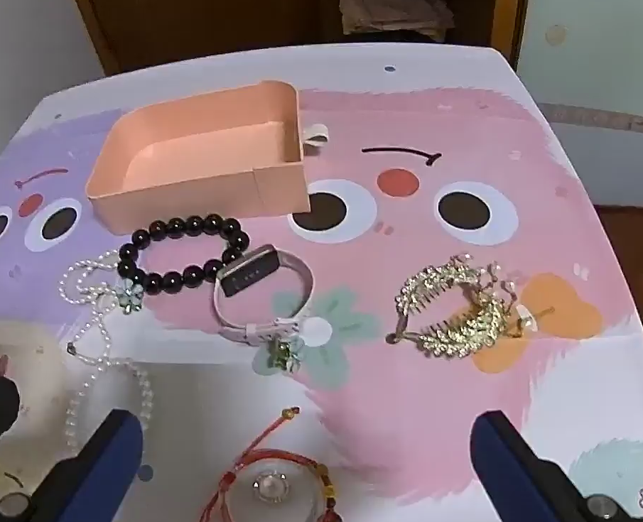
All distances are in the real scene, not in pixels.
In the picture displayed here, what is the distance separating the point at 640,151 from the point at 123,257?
4.324ft

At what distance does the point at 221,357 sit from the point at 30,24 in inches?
53.81

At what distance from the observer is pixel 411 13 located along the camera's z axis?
1.010 m

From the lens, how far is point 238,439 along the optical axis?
22.8cm

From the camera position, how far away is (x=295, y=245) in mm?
313

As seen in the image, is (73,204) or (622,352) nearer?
(622,352)

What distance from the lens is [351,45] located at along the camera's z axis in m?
0.513

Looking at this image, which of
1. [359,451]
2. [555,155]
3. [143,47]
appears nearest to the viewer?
[359,451]

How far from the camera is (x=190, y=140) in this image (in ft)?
1.323

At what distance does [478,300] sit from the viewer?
0.273 meters

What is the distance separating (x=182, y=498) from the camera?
0.206 metres

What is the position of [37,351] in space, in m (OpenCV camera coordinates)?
(-0.214, 0.065, 0.271)

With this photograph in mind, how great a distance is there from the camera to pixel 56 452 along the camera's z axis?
22.4cm

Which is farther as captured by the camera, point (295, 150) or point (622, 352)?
point (295, 150)

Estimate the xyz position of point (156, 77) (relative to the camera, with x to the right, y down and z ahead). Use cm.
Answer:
(-21.5, -24.7, 51.3)

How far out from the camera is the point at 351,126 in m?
0.400

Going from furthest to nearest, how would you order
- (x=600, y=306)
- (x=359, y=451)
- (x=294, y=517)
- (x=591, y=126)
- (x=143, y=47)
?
(x=143, y=47) → (x=591, y=126) → (x=600, y=306) → (x=359, y=451) → (x=294, y=517)

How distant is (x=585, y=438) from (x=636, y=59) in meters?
1.021

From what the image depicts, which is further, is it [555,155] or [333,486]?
[555,155]

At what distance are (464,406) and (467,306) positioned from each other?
0.226 feet

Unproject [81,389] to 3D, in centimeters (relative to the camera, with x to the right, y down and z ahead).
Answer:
(-16.1, 8.4, 25.1)

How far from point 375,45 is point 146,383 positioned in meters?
0.476

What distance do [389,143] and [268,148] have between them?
10.8 centimetres
